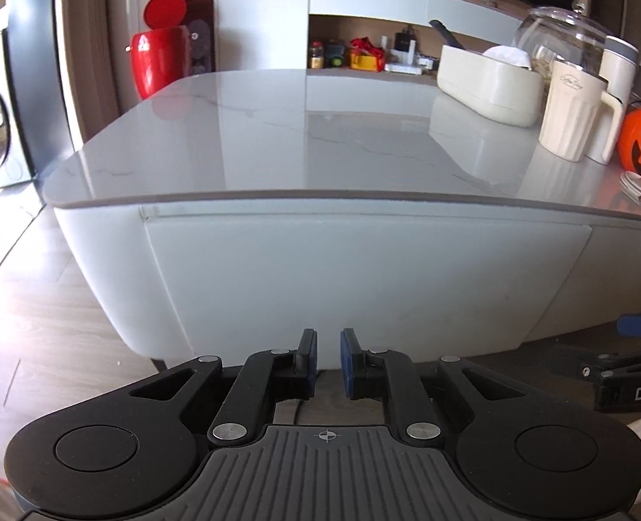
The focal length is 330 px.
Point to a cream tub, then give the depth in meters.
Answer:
(488,85), 0.410 meters

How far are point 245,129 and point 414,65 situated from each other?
5.655 ft

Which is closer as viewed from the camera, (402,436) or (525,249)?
(402,436)

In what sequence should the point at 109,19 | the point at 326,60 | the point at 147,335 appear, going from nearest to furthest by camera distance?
the point at 147,335 < the point at 109,19 < the point at 326,60

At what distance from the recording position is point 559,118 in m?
0.327

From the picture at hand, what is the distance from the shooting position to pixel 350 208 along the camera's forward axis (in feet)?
0.796

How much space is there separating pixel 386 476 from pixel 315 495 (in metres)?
0.013

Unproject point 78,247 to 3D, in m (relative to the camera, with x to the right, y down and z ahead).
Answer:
(-0.233, -0.012, 0.255)

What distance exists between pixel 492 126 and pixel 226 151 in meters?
0.377

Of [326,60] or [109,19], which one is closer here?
[109,19]

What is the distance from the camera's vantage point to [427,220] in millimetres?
251

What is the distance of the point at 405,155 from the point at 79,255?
0.334m

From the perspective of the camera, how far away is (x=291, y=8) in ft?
3.874

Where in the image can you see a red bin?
[161,61]

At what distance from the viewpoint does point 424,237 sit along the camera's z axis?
262 mm

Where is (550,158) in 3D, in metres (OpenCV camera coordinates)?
(0.305, -0.135, 0.343)

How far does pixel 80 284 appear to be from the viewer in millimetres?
664

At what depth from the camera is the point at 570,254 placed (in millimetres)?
290

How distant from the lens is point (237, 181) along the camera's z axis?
0.240 m
